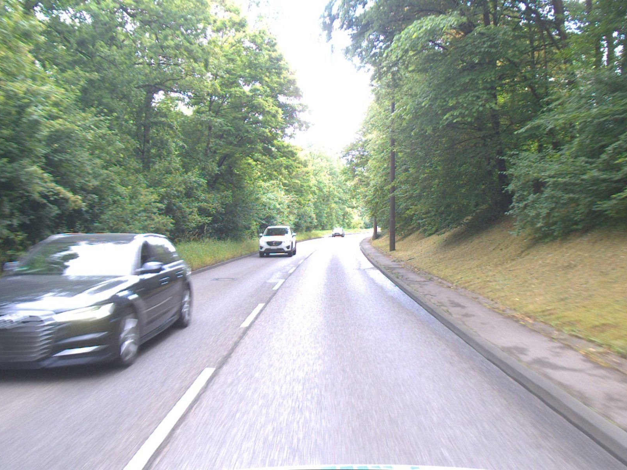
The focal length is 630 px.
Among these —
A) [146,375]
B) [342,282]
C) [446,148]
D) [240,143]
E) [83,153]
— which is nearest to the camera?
[146,375]

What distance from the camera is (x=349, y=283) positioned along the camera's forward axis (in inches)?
709

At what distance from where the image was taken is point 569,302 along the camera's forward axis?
33.0 ft

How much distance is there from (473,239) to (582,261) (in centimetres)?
1173

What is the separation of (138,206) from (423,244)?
58.2 feet

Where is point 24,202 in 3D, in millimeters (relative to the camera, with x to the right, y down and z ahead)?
(-6069, -653, 13522)

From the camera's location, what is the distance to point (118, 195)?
19.5m

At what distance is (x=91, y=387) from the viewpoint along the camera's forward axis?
20.8ft

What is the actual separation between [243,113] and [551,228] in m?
24.6

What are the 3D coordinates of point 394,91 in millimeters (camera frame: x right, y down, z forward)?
(3729, -6280, 28894)

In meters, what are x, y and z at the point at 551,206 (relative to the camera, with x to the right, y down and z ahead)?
(5.90, -0.67, 15.48)

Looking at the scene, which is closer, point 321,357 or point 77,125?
point 321,357

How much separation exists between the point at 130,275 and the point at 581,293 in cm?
719

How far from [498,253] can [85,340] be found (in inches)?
544

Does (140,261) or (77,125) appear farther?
(77,125)

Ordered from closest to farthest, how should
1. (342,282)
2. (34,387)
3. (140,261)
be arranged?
(34,387) → (140,261) → (342,282)

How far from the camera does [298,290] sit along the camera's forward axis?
636 inches

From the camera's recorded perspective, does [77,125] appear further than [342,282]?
No

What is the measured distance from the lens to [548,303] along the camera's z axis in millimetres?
10159

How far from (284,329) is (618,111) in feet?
26.4

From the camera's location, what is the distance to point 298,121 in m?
40.3

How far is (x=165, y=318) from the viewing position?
8.58 meters

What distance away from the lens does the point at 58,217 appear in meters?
17.4
